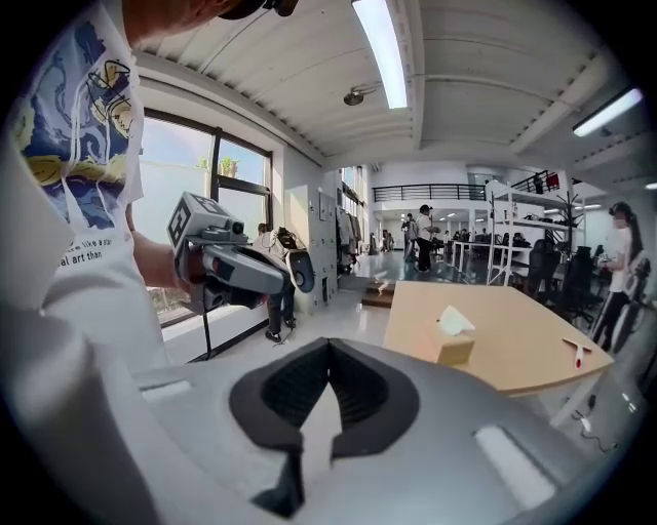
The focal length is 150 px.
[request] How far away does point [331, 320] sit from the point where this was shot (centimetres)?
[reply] 209.0cm
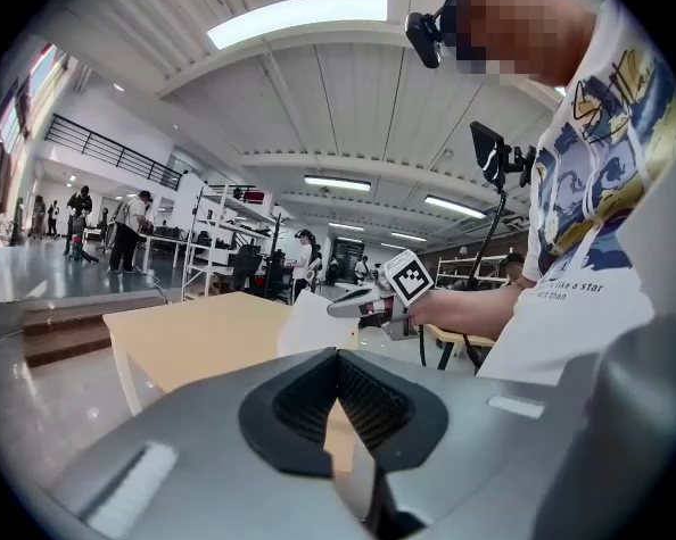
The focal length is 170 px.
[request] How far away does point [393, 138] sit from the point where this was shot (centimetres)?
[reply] 185.5cm
